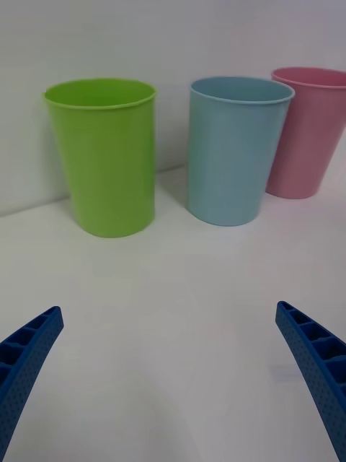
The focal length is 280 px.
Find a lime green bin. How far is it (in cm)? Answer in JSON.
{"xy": [104, 141], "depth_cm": 38.7}
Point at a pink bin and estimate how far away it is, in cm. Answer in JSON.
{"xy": [317, 116], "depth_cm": 49.2}
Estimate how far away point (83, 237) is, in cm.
50.7
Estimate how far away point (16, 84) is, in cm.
44.3
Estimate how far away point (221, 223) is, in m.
0.53
